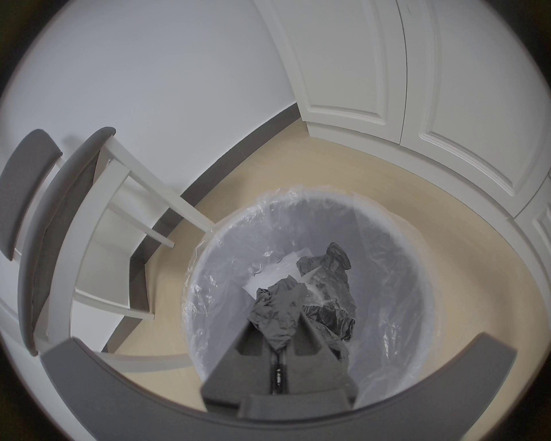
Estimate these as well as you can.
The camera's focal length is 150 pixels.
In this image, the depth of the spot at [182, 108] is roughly 43 centimetres.
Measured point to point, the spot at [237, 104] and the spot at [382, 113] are 58 centimetres apart.
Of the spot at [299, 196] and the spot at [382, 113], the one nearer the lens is the spot at [299, 196].
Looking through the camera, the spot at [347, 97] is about 33 centimetres away.
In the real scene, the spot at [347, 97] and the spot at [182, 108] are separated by 59 centimetres, point to point.
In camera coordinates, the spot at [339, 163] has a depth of 48 centimetres.
